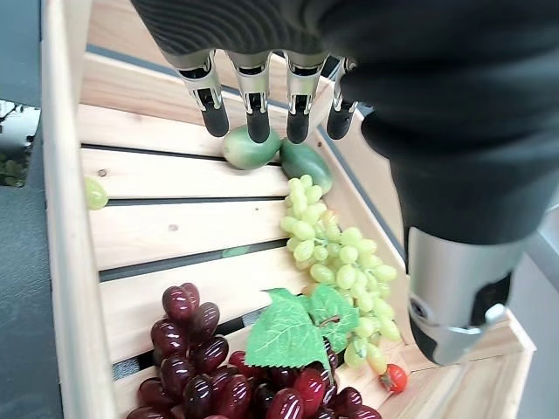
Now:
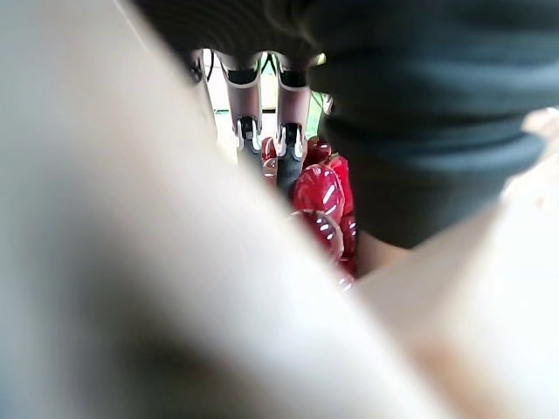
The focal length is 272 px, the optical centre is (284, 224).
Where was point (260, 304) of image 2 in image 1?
out of view
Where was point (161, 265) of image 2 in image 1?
out of view
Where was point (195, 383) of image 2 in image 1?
out of view
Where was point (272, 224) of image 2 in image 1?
out of view
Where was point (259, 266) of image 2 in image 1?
out of view
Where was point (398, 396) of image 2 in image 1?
out of view
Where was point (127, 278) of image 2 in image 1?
out of view
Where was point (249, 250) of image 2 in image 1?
out of view
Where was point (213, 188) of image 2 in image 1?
out of view
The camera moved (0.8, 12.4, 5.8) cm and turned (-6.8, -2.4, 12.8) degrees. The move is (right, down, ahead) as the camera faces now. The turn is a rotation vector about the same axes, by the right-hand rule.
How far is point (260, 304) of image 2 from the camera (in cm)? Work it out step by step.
In image 1: out of view, so can't triangulate
Depth: about 6.1 cm
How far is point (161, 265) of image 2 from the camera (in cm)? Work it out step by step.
In image 1: out of view, so can't triangulate
Depth: about 6.3 cm
